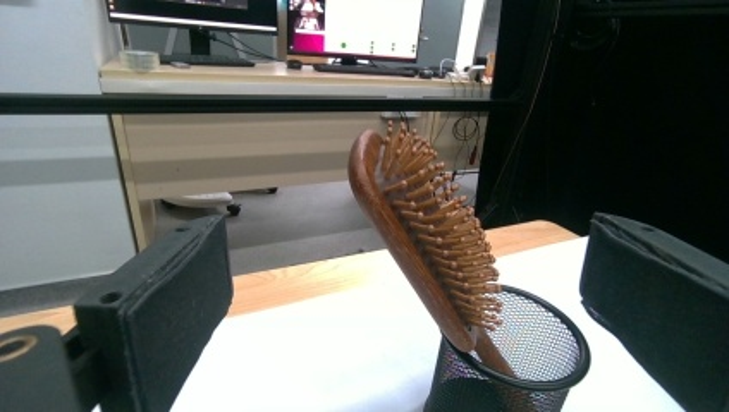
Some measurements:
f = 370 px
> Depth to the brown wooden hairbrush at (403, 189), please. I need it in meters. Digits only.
0.169
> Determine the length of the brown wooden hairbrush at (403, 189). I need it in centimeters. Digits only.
12.3
